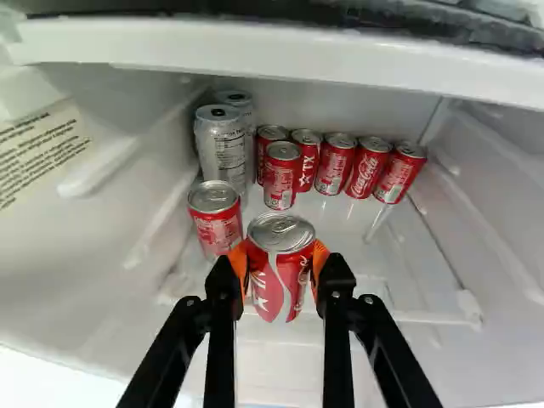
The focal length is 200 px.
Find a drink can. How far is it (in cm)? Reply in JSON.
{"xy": [337, 155], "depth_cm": 33.4}
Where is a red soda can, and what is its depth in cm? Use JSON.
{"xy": [409, 156], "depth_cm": 32.1}
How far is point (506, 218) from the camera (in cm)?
22.2
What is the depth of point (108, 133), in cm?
14.5
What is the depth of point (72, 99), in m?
0.118
